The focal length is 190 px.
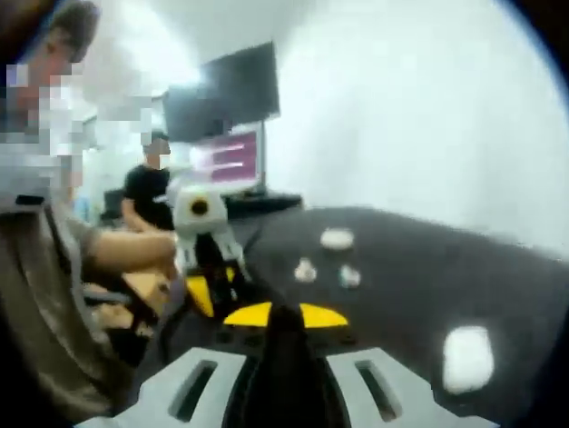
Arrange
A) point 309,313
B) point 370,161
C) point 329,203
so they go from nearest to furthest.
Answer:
point 309,313 < point 370,161 < point 329,203

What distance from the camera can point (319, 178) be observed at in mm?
1177

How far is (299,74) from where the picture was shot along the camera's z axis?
1151 mm

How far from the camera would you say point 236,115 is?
69.5 centimetres

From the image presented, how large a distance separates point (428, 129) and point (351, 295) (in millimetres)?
581

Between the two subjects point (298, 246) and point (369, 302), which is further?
point (298, 246)

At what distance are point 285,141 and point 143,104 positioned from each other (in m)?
2.427

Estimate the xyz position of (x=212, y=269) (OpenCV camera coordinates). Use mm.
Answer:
(-82, 63, 201)

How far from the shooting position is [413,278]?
20.6 cm

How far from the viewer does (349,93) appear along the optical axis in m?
0.751

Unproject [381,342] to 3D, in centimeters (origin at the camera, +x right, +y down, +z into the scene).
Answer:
(8.1, 10.7, 11.9)

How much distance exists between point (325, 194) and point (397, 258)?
0.901 m

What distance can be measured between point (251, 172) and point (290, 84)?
104.8 centimetres

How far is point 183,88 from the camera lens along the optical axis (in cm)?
72.0

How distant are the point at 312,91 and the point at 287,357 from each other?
1.306 metres

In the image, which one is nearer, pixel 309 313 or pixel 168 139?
pixel 309 313

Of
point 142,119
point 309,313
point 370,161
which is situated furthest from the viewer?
point 142,119

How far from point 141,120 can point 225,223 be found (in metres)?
3.097

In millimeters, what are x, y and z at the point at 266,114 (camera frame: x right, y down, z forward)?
(-69, -375, 657)

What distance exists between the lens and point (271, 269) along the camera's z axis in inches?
11.05

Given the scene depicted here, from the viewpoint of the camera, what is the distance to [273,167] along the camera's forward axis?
204.5 centimetres

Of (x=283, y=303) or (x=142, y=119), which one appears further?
(x=142, y=119)

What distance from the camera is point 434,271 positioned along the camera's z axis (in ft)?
0.690
